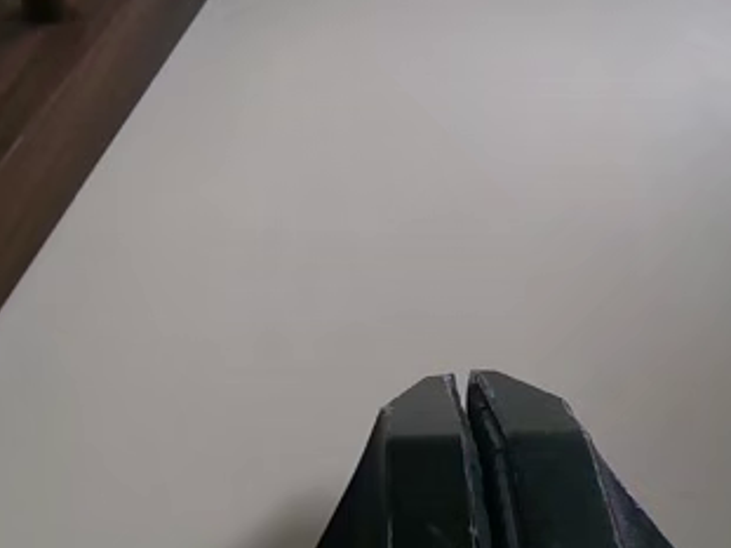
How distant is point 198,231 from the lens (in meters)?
0.153

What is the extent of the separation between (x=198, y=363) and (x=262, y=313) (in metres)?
0.013

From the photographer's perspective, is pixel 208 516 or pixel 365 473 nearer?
pixel 365 473

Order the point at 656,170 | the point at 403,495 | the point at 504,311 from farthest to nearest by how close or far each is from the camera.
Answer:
the point at 656,170
the point at 504,311
the point at 403,495

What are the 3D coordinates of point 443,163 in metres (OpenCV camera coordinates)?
(0.014, -0.020, 0.173)

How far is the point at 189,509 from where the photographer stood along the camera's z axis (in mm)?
112

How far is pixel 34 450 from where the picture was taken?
11.7cm

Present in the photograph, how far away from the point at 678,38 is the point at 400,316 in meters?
0.122

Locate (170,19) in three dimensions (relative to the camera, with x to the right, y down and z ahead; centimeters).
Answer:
(-3.9, -5.1, 18.8)

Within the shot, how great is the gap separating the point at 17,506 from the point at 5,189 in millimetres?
45

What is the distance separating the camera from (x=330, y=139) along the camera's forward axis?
177 millimetres

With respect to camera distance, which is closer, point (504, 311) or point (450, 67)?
point (504, 311)

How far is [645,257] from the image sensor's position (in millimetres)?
156

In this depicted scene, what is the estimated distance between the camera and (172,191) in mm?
161

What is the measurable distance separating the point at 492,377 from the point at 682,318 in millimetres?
65

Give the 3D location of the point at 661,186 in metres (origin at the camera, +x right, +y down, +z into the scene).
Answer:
(0.055, -0.016, 0.173)

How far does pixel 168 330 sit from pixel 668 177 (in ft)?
0.323

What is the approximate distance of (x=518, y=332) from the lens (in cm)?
14.0

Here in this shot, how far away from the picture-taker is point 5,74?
0.145m

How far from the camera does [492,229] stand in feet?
0.522

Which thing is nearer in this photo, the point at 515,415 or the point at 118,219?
the point at 515,415

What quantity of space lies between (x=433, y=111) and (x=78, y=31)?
69 mm

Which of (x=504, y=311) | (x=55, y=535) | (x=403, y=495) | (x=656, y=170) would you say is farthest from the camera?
(x=656, y=170)
